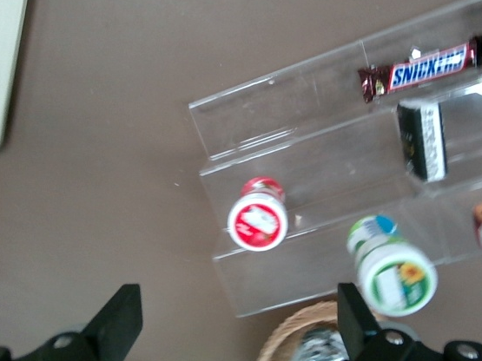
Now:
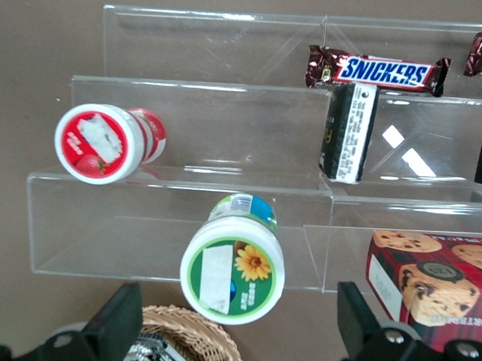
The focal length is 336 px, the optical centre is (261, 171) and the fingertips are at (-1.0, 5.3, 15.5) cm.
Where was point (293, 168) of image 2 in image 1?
[385, 175]
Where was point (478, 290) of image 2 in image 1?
out of view
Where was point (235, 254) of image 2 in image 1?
[397, 272]
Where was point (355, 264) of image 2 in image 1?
[466, 235]
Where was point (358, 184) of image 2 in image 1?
[446, 176]
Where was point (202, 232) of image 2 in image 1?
[369, 265]
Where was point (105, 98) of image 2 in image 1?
[228, 179]
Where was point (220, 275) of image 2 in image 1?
[391, 287]
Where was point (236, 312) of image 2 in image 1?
[409, 305]
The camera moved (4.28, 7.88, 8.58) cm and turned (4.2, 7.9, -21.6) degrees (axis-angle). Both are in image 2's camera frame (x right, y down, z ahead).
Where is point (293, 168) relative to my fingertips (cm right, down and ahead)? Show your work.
Match in image 1: (385, 175)
Lens distortion: small
With the camera's turn undone = (385, 175) rotated by (-4.2, -7.9, 21.6) degrees = (322, 234)
Parallax in y = 234 - 168 = 66 px
Pixels from centre = 234 - 171 = 63 px
Depth = (focal length * move down - pixels from centre * move ahead) / parallax = (336 * 7.88 - 63 * 8.58) / 66 = (2647.68 - 540.54) / 66 = 2107.14 / 66 = 31.9 cm
Right of the camera = (x - centre x) * depth / focal length = (293 - 261) * 31.9 / 336 = 3.0 cm
Down from the camera = (y - centre y) * depth / focal length = (168 - 171) * 31.9 / 336 = -0.3 cm
From the fingertips = (right, down, depth) - fingertips = (3.0, -0.3, 31.9) - (-1.0, 5.3, 15.5) = (4.0, -5.6, 16.4) cm
Would the fingertips close on that exact spot? no
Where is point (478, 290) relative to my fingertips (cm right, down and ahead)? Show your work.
Match in image 1: out of view, so can't triangulate
Depth ≈ 17.5 cm
Right of the camera ≈ 11.5 cm
Down from the camera ≈ 6.3 cm
From the fingertips = (right, down, depth) - fingertips = (11.5, 6.3, 17.5) - (-1.0, 5.3, 15.5) = (12.5, 1.0, 2.0) cm
Would the fingertips close on that exact spot? no
